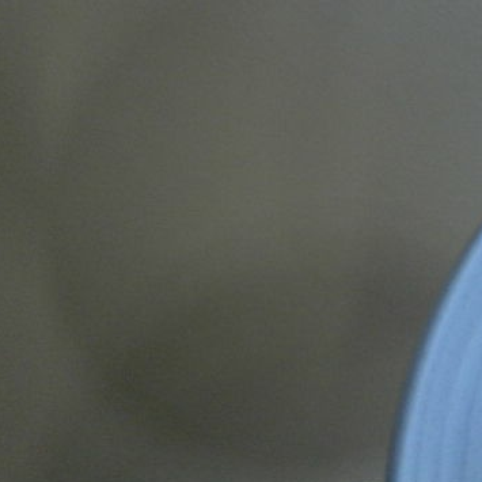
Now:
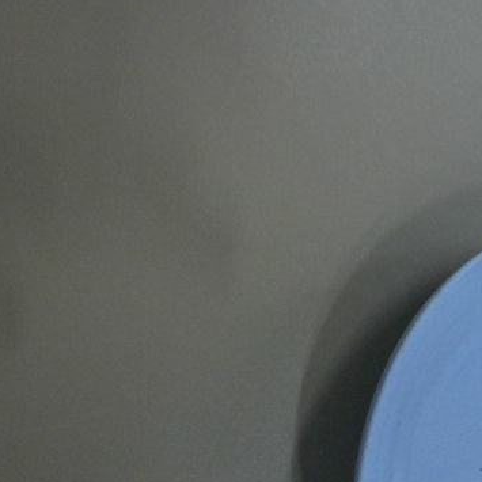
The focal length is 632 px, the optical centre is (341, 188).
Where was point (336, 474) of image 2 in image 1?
out of view
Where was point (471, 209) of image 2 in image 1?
out of view
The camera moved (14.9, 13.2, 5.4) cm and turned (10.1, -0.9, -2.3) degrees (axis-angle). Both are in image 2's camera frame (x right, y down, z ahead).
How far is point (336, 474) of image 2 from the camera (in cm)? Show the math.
Same point in image 1: out of view, so can't triangulate
Depth by eye ≈ 24.8 cm
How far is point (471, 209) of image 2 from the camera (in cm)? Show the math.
Same point in image 1: out of view, so can't triangulate
Depth by eye ≈ 28.5 cm
